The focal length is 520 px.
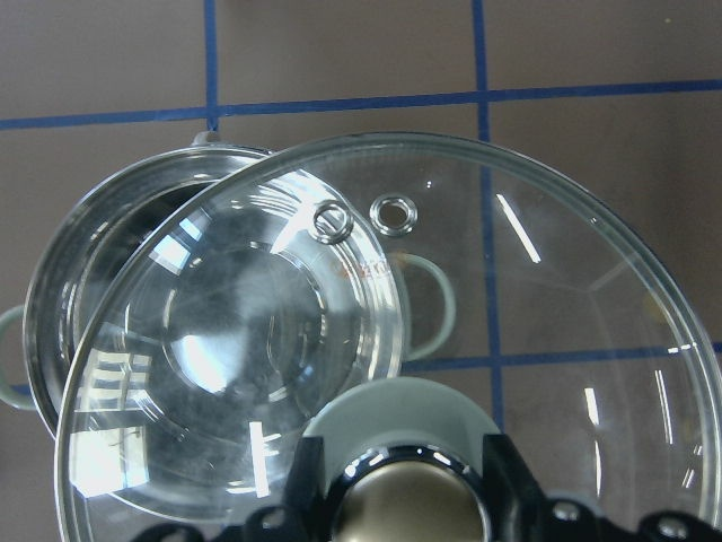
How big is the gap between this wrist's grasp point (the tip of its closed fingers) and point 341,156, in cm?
12.2

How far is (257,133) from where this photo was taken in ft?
1.532

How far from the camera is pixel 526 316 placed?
46.0cm

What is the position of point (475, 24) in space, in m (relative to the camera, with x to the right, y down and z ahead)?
(0.097, -0.220, 0.471)

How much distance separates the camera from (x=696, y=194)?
0.467 m

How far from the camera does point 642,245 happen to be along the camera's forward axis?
200mm

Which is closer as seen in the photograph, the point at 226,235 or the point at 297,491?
the point at 297,491

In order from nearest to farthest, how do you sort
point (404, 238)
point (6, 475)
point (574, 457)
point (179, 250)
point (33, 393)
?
point (179, 250), point (404, 238), point (33, 393), point (574, 457), point (6, 475)

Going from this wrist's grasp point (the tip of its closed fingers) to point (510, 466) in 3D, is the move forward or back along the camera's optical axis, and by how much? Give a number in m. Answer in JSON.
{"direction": "back", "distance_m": 0.026}

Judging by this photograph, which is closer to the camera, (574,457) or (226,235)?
(226,235)

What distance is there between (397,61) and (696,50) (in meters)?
0.273

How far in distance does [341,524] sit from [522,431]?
362 mm

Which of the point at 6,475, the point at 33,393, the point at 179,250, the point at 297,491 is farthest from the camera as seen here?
the point at 6,475

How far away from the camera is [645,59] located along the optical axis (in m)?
0.471

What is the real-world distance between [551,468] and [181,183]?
0.357 metres

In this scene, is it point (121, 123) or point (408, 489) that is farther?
point (121, 123)

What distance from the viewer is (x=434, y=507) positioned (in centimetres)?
13.0

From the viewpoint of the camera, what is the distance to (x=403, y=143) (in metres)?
0.210

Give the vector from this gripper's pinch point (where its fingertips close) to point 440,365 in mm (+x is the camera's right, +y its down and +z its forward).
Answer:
(53, 26, 302)

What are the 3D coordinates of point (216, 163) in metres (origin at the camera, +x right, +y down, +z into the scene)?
(-0.098, -0.067, 0.336)

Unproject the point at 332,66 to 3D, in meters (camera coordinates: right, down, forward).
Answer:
(-0.032, -0.181, 0.469)

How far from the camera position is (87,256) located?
34.5 centimetres

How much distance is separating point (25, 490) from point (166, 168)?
33.4 centimetres

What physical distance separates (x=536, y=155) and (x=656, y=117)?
0.114 m

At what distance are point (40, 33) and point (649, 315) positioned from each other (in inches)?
21.17

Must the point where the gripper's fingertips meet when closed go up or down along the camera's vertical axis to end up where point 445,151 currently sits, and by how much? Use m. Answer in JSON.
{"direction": "up", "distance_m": 0.107}

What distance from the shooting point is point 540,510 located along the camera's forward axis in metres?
0.112
